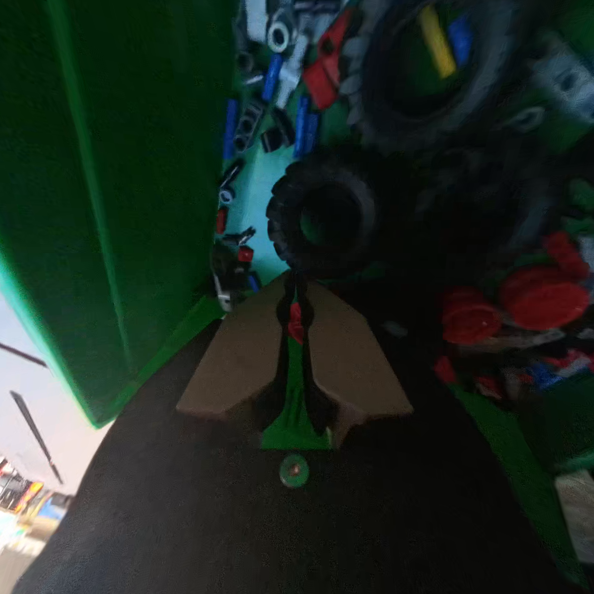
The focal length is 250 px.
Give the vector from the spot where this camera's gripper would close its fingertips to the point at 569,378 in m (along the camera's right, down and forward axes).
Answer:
(0.181, 0.069, 0.014)

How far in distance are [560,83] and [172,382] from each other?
0.167 meters

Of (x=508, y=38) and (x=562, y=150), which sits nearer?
(x=508, y=38)

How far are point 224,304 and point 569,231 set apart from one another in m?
0.196

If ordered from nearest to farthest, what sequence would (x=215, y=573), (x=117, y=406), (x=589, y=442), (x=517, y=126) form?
1. (x=215, y=573)
2. (x=517, y=126)
3. (x=117, y=406)
4. (x=589, y=442)

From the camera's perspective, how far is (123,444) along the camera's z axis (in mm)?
58

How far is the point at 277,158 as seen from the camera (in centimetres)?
12.8

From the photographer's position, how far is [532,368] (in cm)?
17.2

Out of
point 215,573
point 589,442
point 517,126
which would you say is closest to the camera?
point 215,573

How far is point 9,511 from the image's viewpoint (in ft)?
11.869

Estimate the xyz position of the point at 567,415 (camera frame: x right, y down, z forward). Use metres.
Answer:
(0.177, 0.077, 0.163)

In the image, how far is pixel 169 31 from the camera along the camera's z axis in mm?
73

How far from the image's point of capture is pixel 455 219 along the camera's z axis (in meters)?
0.107

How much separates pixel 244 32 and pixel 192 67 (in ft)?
0.105

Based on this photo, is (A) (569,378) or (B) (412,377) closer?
(B) (412,377)

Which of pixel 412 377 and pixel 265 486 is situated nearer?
pixel 265 486

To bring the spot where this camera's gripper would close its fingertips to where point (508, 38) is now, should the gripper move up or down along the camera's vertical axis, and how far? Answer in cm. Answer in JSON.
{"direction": "up", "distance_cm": 6.0}

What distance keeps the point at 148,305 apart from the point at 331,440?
12.2cm

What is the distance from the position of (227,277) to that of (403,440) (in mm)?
143

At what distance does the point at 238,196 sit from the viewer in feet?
0.473

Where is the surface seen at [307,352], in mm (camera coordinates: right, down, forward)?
(4, 18, 82)

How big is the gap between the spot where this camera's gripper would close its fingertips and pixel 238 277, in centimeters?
4.5

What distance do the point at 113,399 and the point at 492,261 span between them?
190mm

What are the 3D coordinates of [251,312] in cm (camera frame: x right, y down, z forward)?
(-1.8, 0.6, 10.0)

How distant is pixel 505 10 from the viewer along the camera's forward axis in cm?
7.0

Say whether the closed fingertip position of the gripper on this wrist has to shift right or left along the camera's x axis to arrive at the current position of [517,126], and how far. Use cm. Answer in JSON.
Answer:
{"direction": "right", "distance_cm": 8.8}

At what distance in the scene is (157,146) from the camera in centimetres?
8.7
